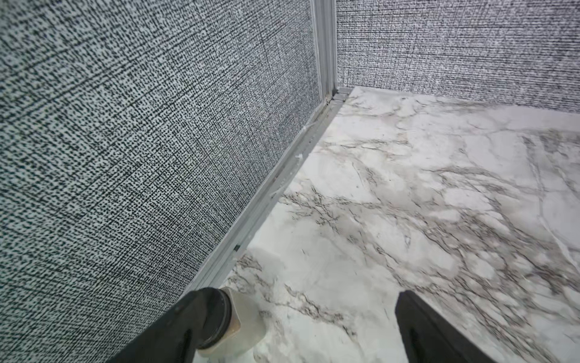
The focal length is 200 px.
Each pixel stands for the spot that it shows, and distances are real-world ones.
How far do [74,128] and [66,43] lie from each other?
6.3 cm

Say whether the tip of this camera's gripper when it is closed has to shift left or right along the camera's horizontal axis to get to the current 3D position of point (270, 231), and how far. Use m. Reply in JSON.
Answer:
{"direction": "left", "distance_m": 0.042}

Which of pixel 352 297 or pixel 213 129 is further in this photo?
pixel 213 129

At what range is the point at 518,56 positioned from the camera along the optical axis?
1.195 ft

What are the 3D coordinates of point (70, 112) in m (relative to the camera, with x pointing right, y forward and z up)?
(-0.196, 0.175, 0.058)

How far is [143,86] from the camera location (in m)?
0.215

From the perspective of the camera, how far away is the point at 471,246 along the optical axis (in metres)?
0.258

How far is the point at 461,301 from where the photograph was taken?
0.747 ft

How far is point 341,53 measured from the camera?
1.633 feet

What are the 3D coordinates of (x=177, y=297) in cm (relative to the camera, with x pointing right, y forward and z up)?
(-18.8, 31.9, -16.5)

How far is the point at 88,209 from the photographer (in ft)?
0.661

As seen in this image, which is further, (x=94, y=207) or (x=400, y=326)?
(x=94, y=207)

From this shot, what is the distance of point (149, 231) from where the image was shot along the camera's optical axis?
258 millimetres

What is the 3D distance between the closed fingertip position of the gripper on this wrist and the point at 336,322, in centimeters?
17.9

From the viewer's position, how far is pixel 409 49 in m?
0.432

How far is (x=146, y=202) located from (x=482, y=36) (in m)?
0.603

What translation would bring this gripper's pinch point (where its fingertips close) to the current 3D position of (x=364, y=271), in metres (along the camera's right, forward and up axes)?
(0.088, 0.168, -0.055)

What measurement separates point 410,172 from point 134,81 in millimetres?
388

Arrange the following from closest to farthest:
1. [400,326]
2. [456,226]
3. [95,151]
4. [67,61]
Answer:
1. [400,326]
2. [67,61]
3. [95,151]
4. [456,226]

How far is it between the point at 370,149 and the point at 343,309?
26.0cm

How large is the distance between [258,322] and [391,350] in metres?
0.147

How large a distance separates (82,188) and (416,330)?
28.2 cm

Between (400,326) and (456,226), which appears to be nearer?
(400,326)

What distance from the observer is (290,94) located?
1.468ft

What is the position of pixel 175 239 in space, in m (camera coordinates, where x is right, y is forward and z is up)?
(-0.175, 0.292, -0.074)

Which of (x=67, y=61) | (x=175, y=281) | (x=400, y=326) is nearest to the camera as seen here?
(x=400, y=326)

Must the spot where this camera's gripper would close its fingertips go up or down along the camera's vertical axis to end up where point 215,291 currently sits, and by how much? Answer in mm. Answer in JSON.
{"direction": "down", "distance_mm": 37}
